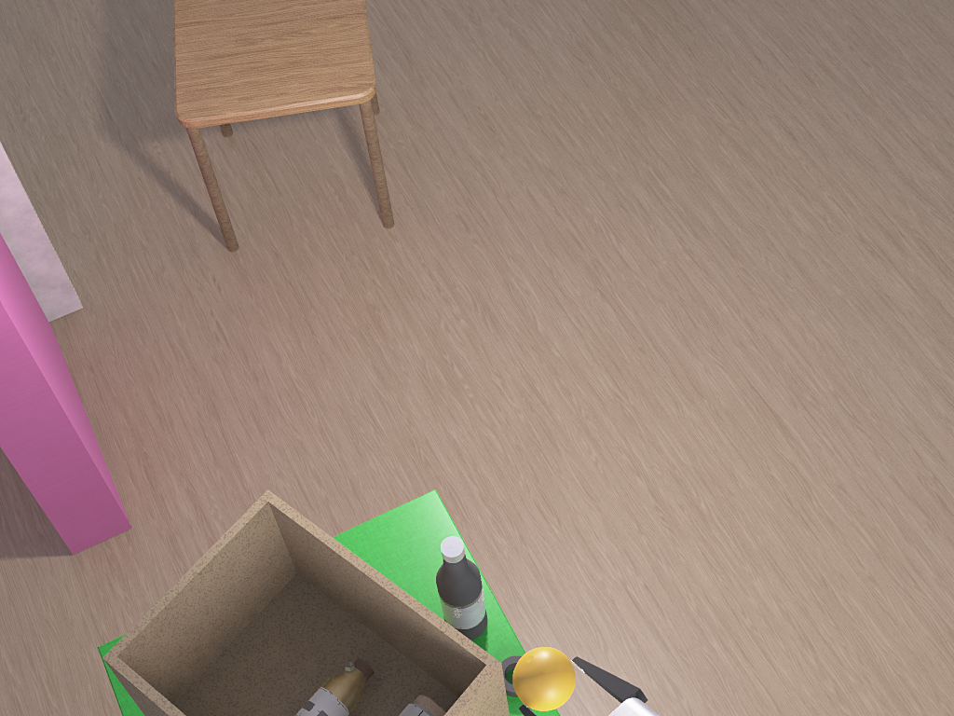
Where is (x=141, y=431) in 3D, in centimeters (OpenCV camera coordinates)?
(-74.8, 16.3, 323.0)

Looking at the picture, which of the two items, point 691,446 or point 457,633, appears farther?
point 691,446

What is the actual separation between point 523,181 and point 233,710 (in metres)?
1.872

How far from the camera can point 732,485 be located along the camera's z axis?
3.045 meters

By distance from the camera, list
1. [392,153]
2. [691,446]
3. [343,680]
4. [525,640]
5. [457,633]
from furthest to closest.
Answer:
1. [392,153]
2. [691,446]
3. [525,640]
4. [343,680]
5. [457,633]

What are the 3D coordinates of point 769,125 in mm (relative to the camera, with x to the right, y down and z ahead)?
(726, -577, 3602)

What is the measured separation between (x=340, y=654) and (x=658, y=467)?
121.7 centimetres

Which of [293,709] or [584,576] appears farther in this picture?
[584,576]

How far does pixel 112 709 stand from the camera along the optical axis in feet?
9.406

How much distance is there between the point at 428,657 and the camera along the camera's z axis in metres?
1.936

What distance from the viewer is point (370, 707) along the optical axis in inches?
77.88

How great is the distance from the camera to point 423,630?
1.855m

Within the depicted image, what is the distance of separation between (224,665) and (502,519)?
1094mm

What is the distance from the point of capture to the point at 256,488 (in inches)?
123.07

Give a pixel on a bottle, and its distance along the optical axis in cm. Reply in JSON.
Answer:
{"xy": [338, 693], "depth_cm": 193.8}

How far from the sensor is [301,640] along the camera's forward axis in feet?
6.694

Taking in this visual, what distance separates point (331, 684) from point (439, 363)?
1399 mm

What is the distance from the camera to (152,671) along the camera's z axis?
1.906 metres
